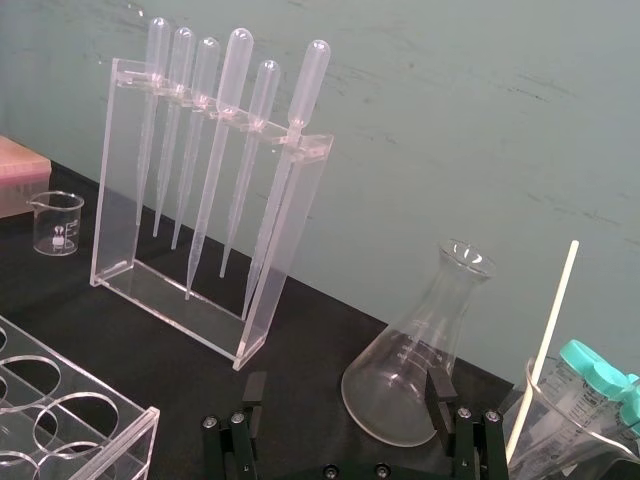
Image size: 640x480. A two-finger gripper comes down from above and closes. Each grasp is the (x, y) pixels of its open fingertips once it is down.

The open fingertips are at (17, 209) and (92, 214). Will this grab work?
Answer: No

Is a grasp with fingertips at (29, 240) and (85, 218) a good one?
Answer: Yes

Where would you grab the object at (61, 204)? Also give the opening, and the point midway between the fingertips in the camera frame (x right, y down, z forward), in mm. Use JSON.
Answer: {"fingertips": [[13, 226], [94, 229]], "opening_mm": 61, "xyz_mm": [-246, -17, 359]}

